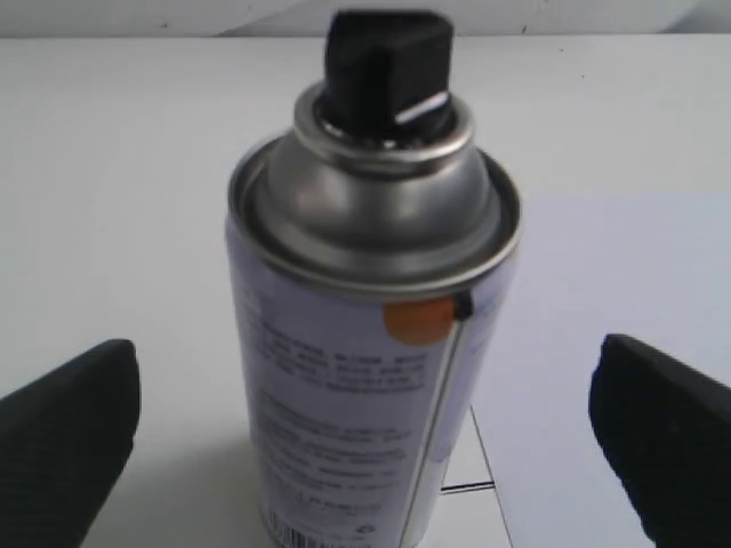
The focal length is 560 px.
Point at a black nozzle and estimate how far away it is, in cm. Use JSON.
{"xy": [386, 57], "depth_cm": 8.2}
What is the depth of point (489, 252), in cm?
9.9
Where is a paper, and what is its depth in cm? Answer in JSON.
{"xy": [637, 265], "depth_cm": 29.5}
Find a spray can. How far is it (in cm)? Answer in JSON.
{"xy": [374, 223], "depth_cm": 9.2}
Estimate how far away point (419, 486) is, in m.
0.143
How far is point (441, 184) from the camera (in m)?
0.094
